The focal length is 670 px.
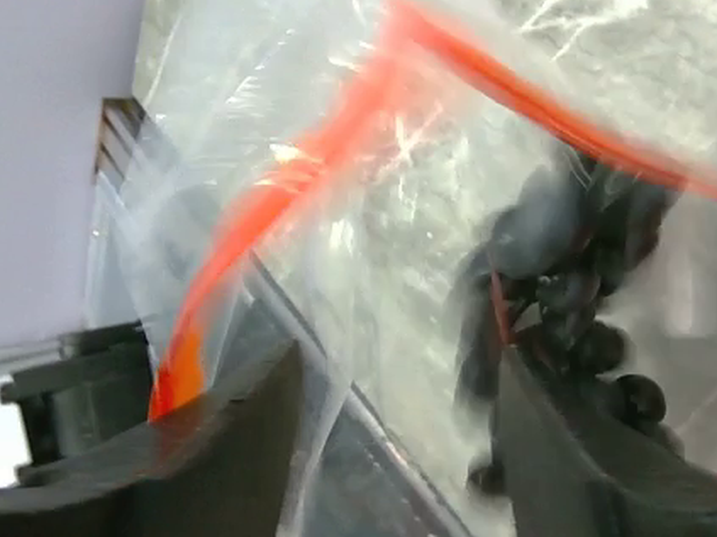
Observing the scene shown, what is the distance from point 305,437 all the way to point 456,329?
173 millimetres

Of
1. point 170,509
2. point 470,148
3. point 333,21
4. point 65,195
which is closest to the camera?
point 170,509

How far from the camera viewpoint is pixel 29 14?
543 millimetres

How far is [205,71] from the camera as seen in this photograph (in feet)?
1.615

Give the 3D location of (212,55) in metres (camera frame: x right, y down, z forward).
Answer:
(-0.102, -0.150, 0.480)

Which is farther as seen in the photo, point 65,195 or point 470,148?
point 65,195

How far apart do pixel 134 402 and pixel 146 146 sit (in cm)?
26.6

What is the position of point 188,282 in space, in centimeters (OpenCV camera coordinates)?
(-13.7, 1.1, 55.8)

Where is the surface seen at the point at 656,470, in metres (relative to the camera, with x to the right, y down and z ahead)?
(0.035, 0.024, 0.075)

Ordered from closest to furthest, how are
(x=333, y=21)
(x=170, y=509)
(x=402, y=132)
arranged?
(x=170, y=509) < (x=402, y=132) < (x=333, y=21)

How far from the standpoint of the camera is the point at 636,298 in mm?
254

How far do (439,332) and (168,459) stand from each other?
0.266 meters

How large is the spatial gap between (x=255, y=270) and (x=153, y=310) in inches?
7.67

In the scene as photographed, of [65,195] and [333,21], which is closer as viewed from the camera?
[333,21]

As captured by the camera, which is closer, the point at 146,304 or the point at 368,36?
the point at 368,36

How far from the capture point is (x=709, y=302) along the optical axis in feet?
0.762

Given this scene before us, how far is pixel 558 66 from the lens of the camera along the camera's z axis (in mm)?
267

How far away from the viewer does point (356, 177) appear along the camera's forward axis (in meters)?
0.375

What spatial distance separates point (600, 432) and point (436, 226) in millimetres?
245

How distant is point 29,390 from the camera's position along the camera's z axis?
0.388m

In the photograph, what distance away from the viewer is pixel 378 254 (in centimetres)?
36.9

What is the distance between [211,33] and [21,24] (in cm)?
17.6

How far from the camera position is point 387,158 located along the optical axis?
35.3cm
